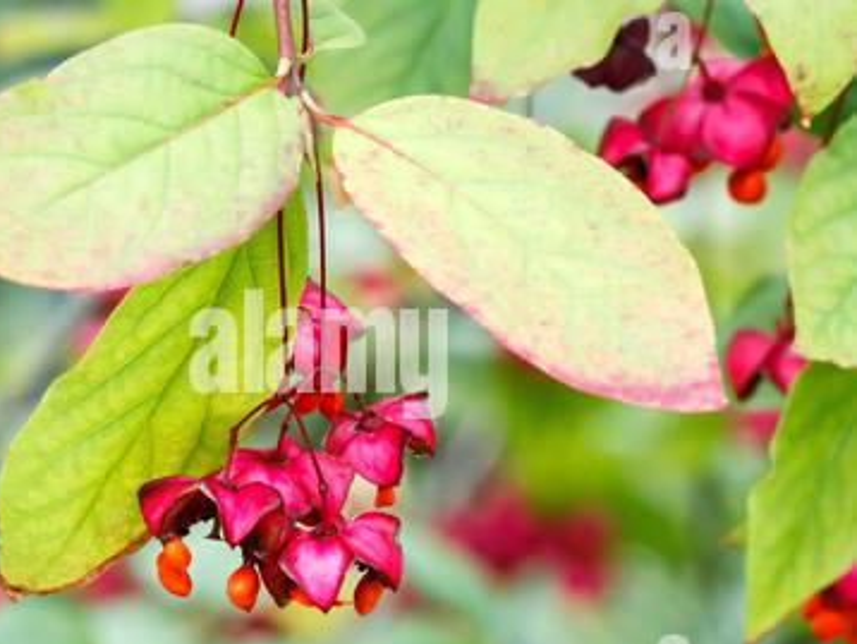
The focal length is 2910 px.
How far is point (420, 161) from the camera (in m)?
0.33
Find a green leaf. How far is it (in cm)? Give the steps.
Location: (132, 415)
Opposite edges: (8, 582), (300, 204)
Apparent size = sqrt((300 - 8)**2 + (582 - 204)**2) = 478 px
Physical size ~ 5.9 cm
Distance from the camera = focal length * physical size / apparent size = 2910 * 5.9 / 478 = 35.9 cm
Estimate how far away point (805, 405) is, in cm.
38.7
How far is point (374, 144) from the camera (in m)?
0.33
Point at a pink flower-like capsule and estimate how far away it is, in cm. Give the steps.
Location: (731, 113)
Opposite edges: (664, 147), (786, 82)
Apparent size = sqrt((786 - 664)**2 + (147 - 82)**2) = 138 px
Physical size ~ 1.8 cm
Distance from the camera = focal length * physical size / apparent size = 2910 * 1.8 / 138 = 38.0 cm
